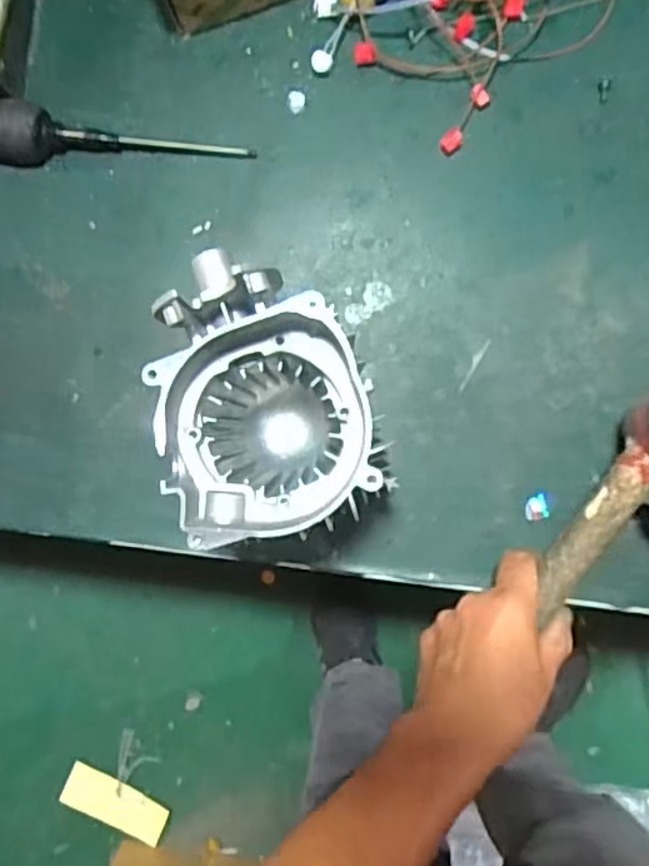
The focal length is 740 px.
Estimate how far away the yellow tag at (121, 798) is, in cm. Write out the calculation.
Opposite edges: (65, 780), (164, 828)
Actual size ≈ 19.3 cm
Size in pixels = √((164 − 65)² + (828 − 780)²) = 110 px
Distance from the camera = focal length × actual size / size in pixels = 740 × 19.3 / 110 = 129.8 cm
